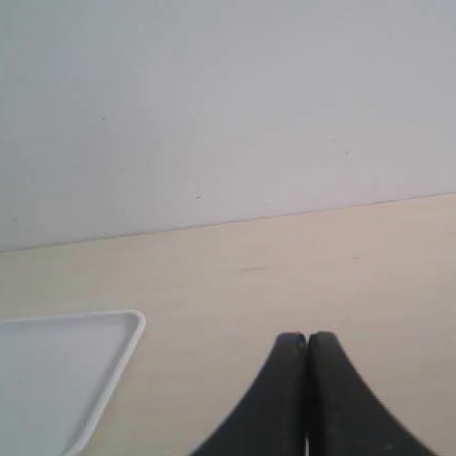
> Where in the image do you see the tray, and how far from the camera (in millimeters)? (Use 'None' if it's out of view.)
(44, 389), 439 millimetres
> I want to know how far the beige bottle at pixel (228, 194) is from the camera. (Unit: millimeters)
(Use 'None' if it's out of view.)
None
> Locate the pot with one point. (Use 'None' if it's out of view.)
None
